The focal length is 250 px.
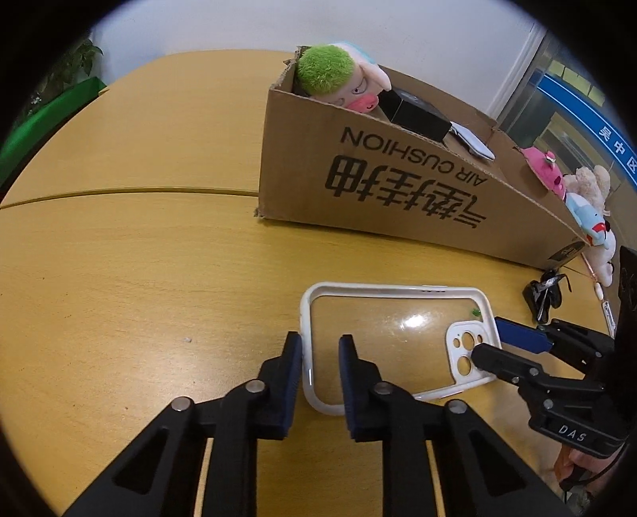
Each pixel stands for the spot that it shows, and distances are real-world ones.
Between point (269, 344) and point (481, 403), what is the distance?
158 millimetres

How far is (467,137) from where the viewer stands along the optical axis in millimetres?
343

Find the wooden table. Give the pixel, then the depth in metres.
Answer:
[139,278], 0.125 metres

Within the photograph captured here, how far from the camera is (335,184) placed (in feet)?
0.443

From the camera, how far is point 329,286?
150mm

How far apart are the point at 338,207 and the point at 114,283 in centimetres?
15.8

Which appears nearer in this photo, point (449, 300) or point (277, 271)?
point (277, 271)

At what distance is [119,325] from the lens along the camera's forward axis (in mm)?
108

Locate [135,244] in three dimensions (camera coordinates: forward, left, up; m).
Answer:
(0.135, 0.128, 0.022)

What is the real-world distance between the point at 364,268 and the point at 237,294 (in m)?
0.086

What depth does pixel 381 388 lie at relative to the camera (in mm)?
77

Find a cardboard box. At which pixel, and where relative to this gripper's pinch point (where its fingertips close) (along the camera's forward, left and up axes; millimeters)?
(398, 187), offset (6, -48, 88)

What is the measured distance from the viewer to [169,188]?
0.163 meters

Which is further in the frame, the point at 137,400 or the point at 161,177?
the point at 161,177

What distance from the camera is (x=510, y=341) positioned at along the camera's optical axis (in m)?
0.147

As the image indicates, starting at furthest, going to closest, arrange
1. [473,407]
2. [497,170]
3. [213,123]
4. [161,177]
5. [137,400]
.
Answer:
[497,170]
[213,123]
[161,177]
[473,407]
[137,400]

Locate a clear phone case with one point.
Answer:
[390, 330]

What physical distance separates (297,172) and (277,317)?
0.270 ft

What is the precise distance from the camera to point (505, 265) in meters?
0.218

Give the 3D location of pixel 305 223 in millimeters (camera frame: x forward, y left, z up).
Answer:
(175, 10, 38)
